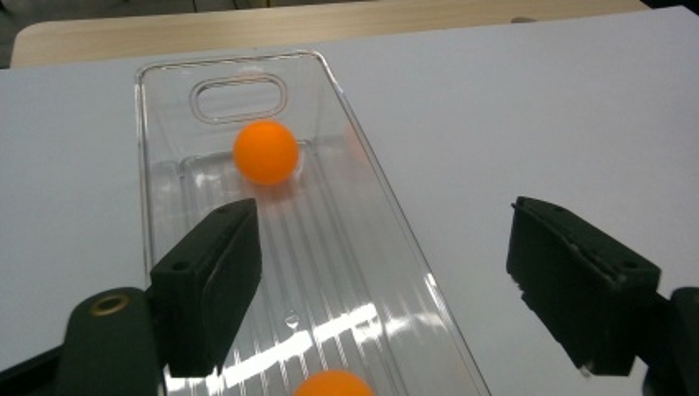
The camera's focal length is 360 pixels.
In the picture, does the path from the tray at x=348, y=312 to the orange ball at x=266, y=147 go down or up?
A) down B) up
B)
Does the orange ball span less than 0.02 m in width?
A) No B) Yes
A)
